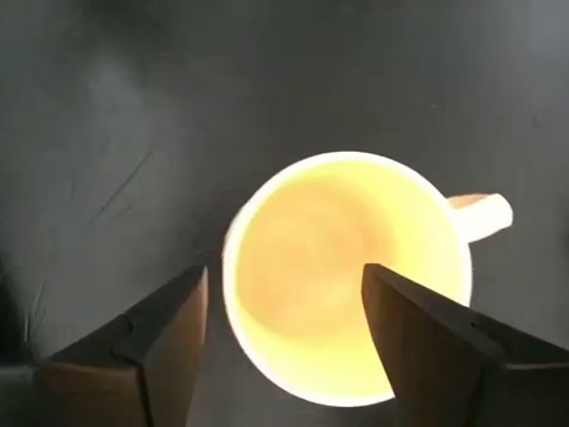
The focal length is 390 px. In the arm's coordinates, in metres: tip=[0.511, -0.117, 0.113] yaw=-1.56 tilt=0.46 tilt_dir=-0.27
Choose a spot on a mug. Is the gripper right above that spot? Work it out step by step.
Mug: at (347, 212)
Spot straight below the gripper: (246, 268)
Gap right in the picture ≈ 0.055 m
Gap up in the picture ≈ 0.030 m
Picture right, in the arm's axes = (cos(yaw), sin(yaw)) = (cos(-1.56), sin(-1.56)) = (0.011, -1.000)
Picture up, in the arm's axes = (-sin(yaw), cos(yaw)) = (1.000, 0.011)
Move = gap right · picture right + gap up · picture up = 0.055 · (0.011, -1.000) + 0.030 · (1.000, 0.011) = (0.031, -0.055) m
Goal = tip + move = (0.511, -0.117) + (0.031, -0.055) = (0.542, -0.172) m
Distance to move = √(0.031² + (-0.055)²) = 0.063 m
Lined up (within 0.02 m)? 0.063 ≥ 0.02, so no
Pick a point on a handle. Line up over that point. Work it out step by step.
Handle: at (481, 209)
Spot straight below the gripper: (246, 268)
Gap right in the picture ≈ 0.085 m
Gap up in the picture ≈ 0.025 m
Picture right, in the arm's axes = (cos(yaw), sin(yaw)) = (cos(-1.56), sin(-1.56)) = (0.011, -1.000)
Picture up, in the arm's axes = (-sin(yaw), cos(yaw)) = (1.000, 0.011)
Move = gap right · picture right + gap up · picture up = 0.085 · (0.011, -1.000) + 0.025 · (1.000, 0.011) = (0.026, -0.085) m
Goal = tip + move = (0.511, -0.117) + (0.026, -0.085) = (0.537, -0.202) m
Distance to move = √(0.026² + (-0.085)²) = 0.089 m
Already lined up (within 0.02 m)? 0.089 ≥ 0.02, so no
